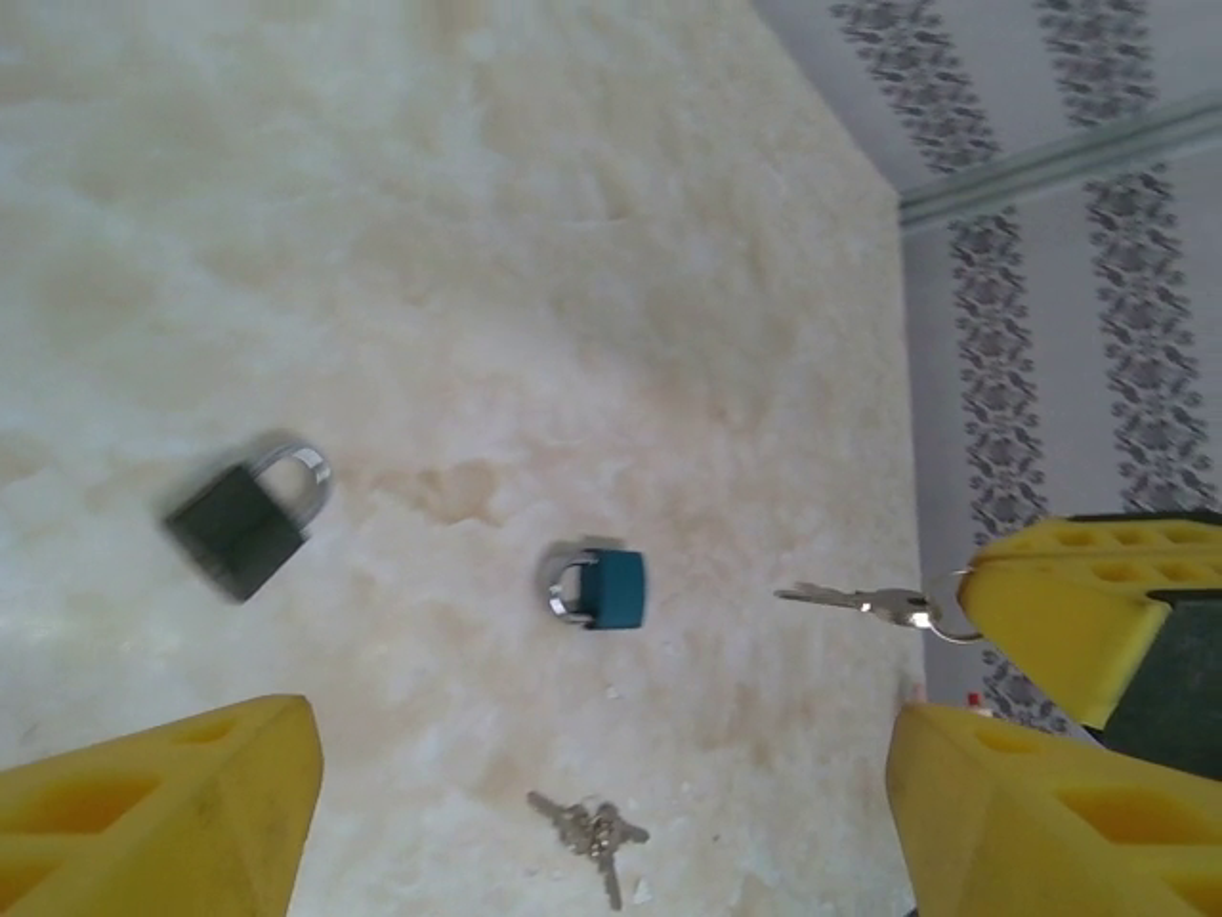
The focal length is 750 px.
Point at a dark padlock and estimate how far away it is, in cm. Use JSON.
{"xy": [231, 526], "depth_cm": 21.7}
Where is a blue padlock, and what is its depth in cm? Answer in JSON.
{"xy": [608, 602], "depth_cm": 34.1}
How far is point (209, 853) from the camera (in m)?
0.070
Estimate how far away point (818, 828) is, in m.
0.510
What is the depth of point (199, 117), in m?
0.235
